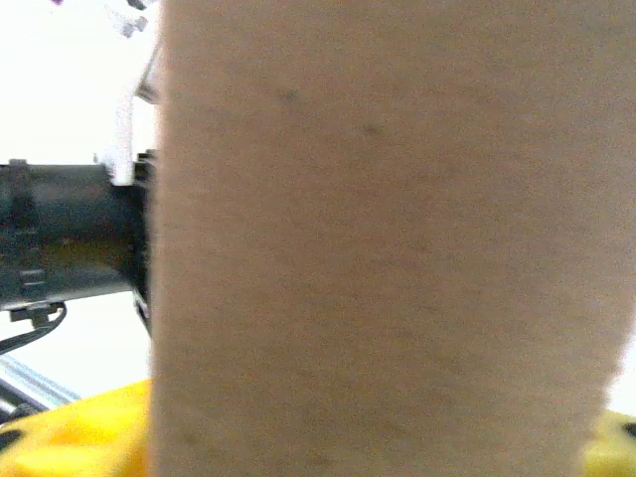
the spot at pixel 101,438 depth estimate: 7.1 cm
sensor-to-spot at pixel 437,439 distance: 5.0 cm
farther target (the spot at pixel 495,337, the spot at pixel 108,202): the spot at pixel 108,202
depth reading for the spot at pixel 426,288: 4.5 cm
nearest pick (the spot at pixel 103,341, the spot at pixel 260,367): the spot at pixel 260,367
